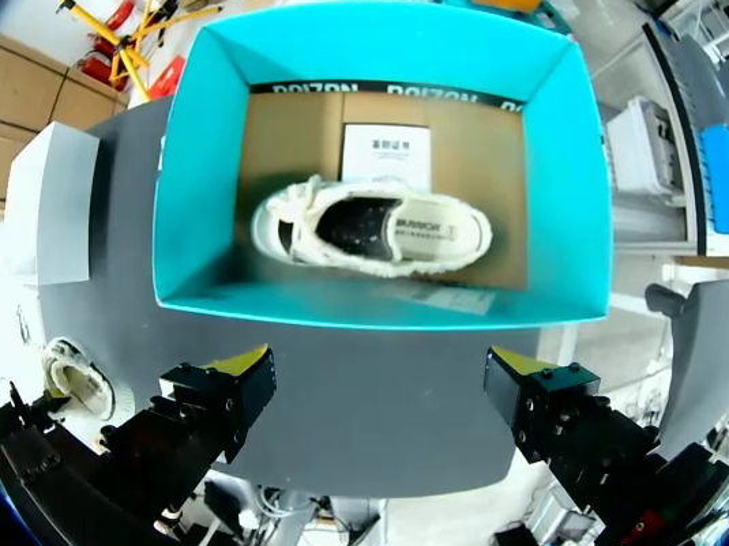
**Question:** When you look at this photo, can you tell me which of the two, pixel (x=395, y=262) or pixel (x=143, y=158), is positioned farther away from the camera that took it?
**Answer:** pixel (x=143, y=158)

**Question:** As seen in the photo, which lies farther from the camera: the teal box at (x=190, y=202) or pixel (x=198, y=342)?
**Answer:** pixel (x=198, y=342)

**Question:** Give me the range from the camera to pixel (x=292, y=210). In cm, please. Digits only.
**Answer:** 26.6

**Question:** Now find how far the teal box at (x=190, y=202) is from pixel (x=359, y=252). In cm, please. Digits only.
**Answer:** 17.9

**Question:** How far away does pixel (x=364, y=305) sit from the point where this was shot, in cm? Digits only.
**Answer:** 23.9

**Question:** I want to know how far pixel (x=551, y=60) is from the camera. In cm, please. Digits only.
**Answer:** 20.2

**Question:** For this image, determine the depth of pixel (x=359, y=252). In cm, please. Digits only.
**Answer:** 26.6

